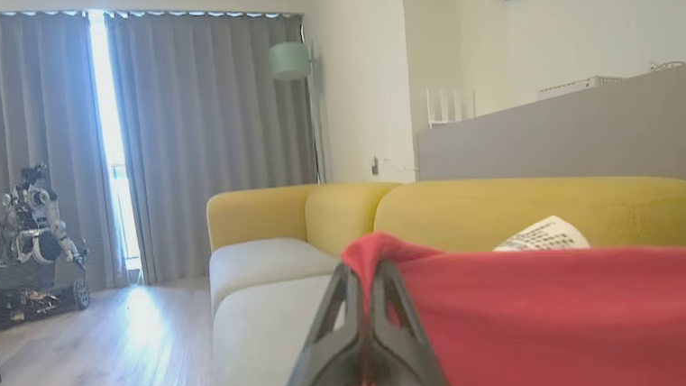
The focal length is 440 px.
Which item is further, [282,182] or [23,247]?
[282,182]

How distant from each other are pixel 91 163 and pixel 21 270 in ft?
3.099

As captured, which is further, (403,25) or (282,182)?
(282,182)

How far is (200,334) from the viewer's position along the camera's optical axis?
2.208 m

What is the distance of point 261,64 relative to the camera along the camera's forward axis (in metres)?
3.799

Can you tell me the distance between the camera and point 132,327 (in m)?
2.392

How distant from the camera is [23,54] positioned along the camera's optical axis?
10.880 feet

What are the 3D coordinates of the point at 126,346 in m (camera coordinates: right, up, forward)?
(-1.051, -0.747, 2.107)

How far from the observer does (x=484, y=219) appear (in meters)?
1.006

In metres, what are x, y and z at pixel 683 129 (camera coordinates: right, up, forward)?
(0.672, 0.127, 0.837)

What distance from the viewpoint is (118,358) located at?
6.464 ft

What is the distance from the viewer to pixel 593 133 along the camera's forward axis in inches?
41.24

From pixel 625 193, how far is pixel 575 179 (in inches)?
6.49

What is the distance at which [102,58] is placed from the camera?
11.439ft

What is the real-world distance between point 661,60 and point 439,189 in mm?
673

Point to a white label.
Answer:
(542, 234)

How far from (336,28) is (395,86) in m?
1.072

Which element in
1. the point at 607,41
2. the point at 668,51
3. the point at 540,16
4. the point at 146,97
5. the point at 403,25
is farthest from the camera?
the point at 146,97
